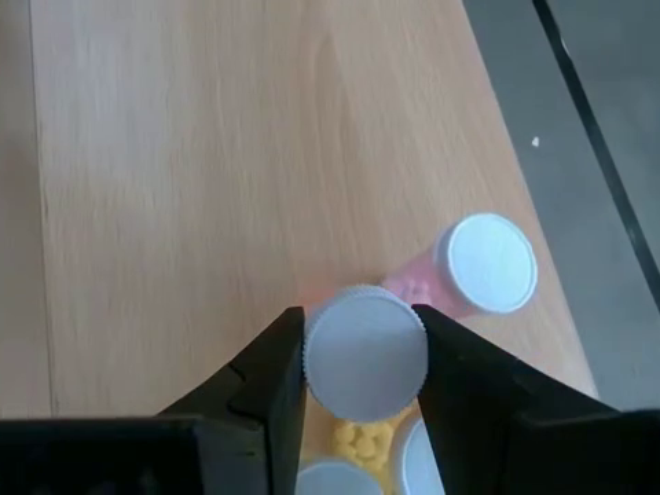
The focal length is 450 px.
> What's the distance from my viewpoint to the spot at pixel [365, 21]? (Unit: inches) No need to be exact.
8 inches
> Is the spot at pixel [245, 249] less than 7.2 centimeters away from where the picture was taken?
no
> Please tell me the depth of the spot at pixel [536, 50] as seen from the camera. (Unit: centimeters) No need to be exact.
168 centimeters
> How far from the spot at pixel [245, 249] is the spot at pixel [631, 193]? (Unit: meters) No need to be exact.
1.83 meters
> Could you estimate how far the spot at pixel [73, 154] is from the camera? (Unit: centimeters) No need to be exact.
15 centimeters
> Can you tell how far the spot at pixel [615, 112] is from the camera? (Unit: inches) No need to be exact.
67 inches
